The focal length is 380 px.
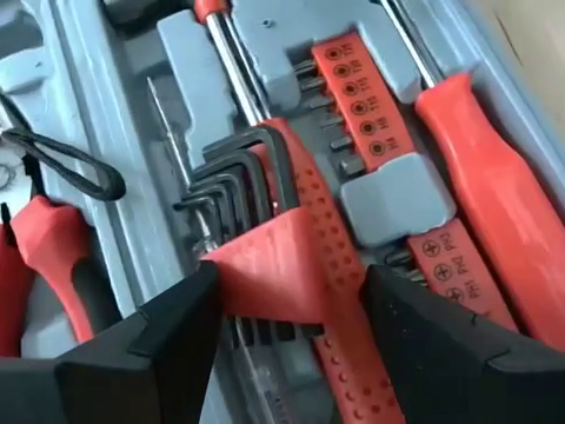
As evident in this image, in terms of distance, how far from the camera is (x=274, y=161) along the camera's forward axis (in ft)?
0.353

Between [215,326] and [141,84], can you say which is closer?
[215,326]

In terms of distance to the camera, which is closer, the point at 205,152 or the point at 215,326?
the point at 215,326

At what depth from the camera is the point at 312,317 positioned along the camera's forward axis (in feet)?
0.306

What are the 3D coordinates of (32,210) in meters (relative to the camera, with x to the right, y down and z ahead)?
(-0.082, -0.001, 0.120)

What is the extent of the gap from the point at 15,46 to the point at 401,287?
0.171 m

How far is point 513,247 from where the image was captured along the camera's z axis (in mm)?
106

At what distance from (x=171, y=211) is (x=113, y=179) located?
2.0 cm

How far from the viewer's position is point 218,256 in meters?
0.103

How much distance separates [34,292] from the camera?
130 mm

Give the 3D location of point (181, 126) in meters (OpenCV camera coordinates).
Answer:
(-0.035, -0.029, 0.129)

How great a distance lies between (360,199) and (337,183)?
10mm

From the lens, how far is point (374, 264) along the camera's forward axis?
111 mm

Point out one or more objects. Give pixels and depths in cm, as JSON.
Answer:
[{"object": "grey-blue moulded plastic tool case", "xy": [137, 192], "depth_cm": 11.7}, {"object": "red dotted plastic hex-key holder", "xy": [290, 265], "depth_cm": 9.5}, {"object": "red-handled screwdriver", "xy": [503, 218], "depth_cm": 10.8}]

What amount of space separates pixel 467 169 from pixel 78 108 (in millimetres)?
123

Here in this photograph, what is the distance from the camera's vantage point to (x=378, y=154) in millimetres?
120

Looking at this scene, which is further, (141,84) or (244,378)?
(141,84)

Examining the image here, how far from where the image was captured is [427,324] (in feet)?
0.243
